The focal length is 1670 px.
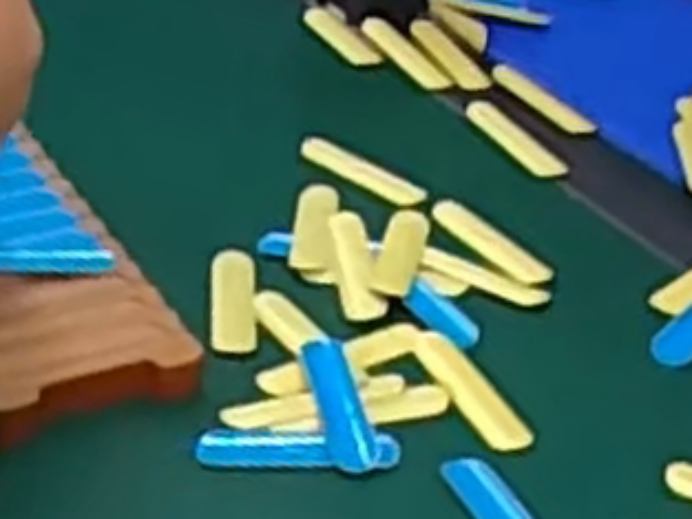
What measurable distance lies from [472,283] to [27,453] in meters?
0.176

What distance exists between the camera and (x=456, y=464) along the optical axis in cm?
50.9

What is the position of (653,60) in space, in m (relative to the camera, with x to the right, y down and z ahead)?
(0.139, -0.090, 0.760)

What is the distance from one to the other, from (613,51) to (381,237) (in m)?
0.207

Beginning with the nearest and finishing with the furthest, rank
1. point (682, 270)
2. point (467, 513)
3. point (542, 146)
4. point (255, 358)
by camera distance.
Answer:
1. point (467, 513)
2. point (255, 358)
3. point (682, 270)
4. point (542, 146)

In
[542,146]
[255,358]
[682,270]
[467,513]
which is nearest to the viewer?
[467,513]

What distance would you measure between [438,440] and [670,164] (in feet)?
0.701

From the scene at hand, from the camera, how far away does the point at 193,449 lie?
0.511 metres

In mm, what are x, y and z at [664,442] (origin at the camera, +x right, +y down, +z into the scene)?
(100, 58, 526)

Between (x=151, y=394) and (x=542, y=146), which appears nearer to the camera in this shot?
(x=151, y=394)

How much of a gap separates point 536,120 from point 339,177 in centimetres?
10.6

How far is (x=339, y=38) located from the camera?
754 mm

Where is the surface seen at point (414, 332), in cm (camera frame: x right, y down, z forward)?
(2.3, 2.5, 56.7)

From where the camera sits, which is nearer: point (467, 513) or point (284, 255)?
point (467, 513)

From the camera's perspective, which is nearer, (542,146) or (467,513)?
(467,513)

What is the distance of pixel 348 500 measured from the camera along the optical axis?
0.502m

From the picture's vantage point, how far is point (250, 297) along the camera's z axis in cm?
57.9

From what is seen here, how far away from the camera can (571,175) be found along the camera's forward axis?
2.202 feet

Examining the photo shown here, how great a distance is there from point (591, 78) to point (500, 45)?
0.046m

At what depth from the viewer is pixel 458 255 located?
606 mm

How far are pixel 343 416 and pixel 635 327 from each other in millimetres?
120

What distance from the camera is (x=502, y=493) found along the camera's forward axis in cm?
50.0

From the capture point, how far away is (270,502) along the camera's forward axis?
503mm
